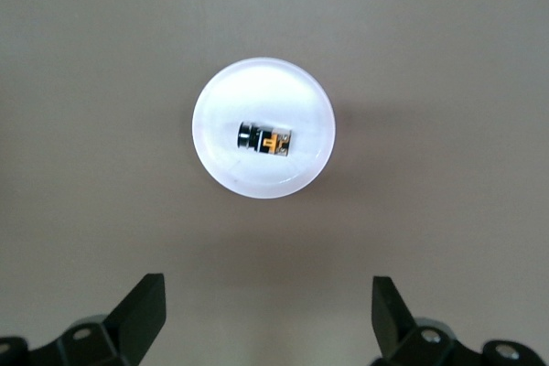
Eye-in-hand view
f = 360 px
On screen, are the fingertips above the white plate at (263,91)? No
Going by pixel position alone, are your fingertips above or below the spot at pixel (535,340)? Above
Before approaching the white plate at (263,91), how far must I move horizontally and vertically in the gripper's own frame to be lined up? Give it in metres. left: 0.028 / up: 0.109
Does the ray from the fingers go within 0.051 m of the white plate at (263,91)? No
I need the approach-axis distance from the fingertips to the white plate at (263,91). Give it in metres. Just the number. 0.317
